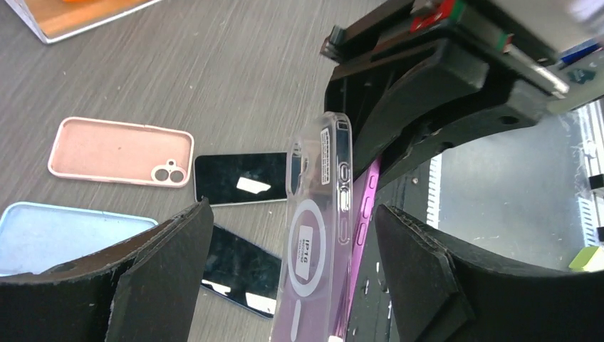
The forward distance from the fingertips along the gripper's pointing direction to the pink case at column 105, row 151 is 0.177 m.
The forward distance from the fingertips along the gripper's pointing direction to the phone at column 242, row 271 is 0.066 m.
The forward distance from the fingertips along the gripper's pointing direction to the light blue case at column 51, row 234 is 0.078 m.
The light blue case at column 51, row 234 lies to the gripper's left.
From the fingertips, the distance to the purple case at column 311, row 315 comes to 0.055 m.
With respect to the fingers, the phone at column 242, row 271 is located on the left.
The horizontal offset in the image from the tool tip to the pink case at column 105, row 151 is 0.235 m left.
